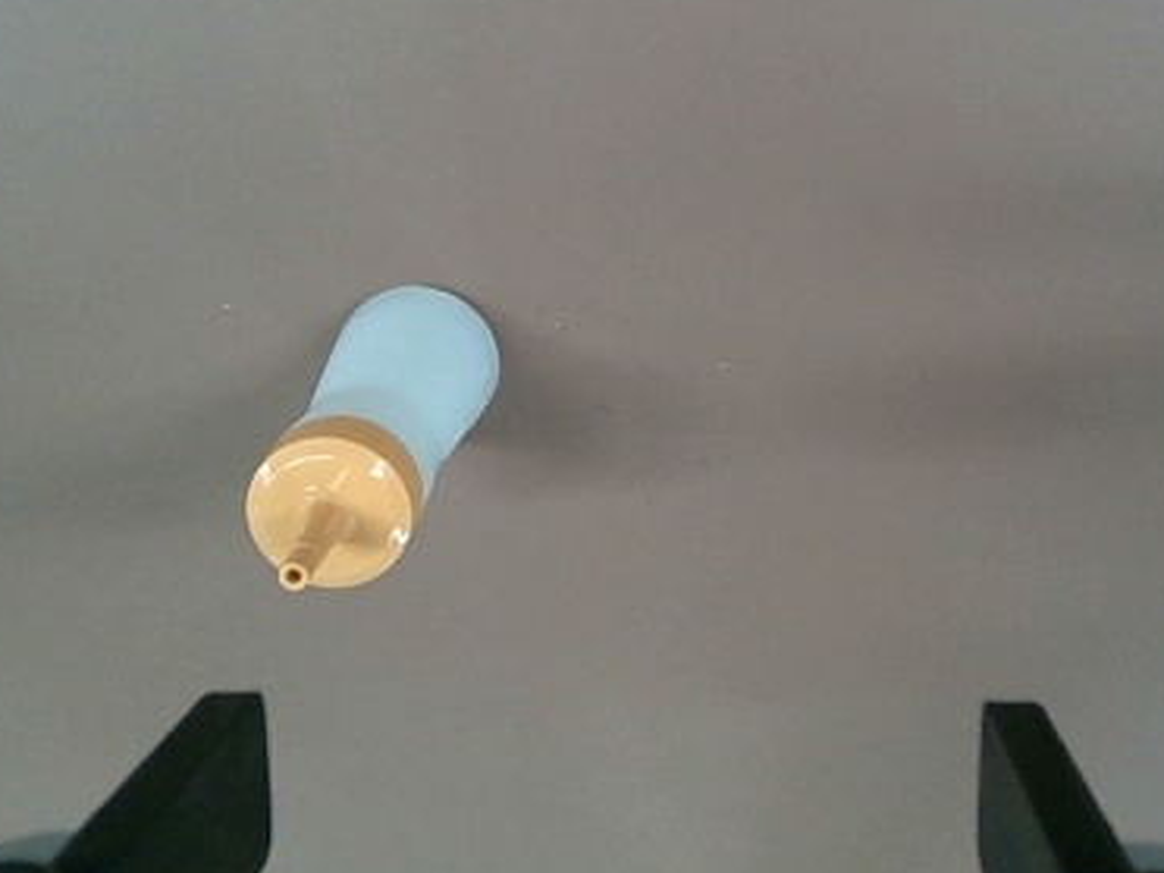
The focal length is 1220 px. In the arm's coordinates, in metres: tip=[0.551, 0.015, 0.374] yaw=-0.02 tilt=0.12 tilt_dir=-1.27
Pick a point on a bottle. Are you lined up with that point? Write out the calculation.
Bottle: pixel (340, 491)
Going straight down, the gripper lands at: (645, 227)
Offset right in the image ≈ -0.097 m
Offset up in the image ≈ -0.053 m
Image right, in the arm's axes = (cos(yaw), sin(yaw)) = (cos(-0.02), sin(-0.02)) = (1.000, -0.020)
Image up, in the arm's axes = (-sin(yaw), cos(yaw)) = (0.020, 1.000)
Move = offset right * image right + offset up * image up = -0.097 * (1.000, -0.020) + (-0.053) * (0.020, 1.000) = (-0.098, -0.051) m
New position = tip + move = (0.551, 0.015) + (-0.098, -0.051) = (0.453, -0.036) m
Length of the move = sqrt((-0.098)^2 + (-0.051)^2) = 0.110 m
Lined up (within 0.02 m)? 0.110 >= 0.02, so no
